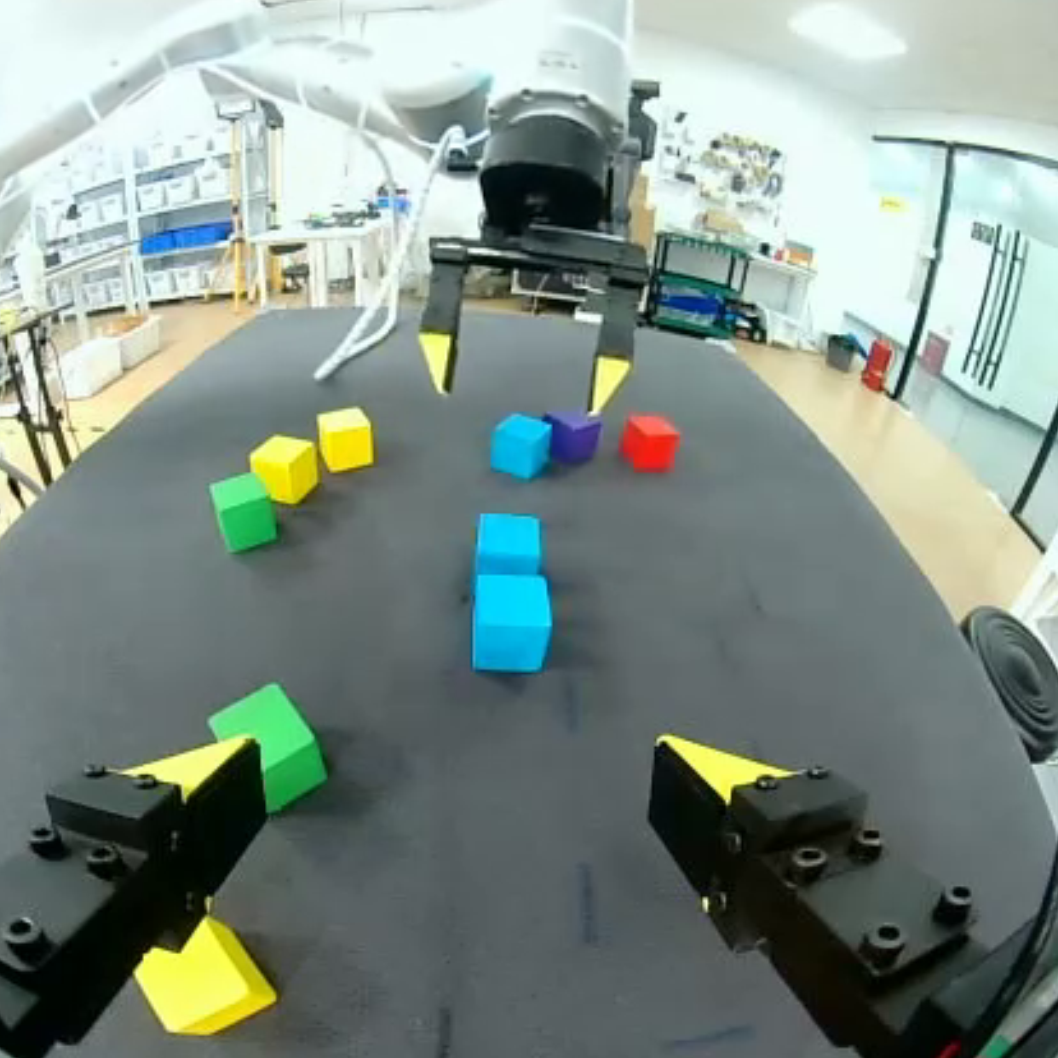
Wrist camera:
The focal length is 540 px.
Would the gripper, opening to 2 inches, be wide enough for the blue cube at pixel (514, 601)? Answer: Yes.
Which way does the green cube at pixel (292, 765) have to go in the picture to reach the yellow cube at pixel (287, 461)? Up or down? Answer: Up.
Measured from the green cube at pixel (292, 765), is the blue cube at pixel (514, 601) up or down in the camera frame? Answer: Up.
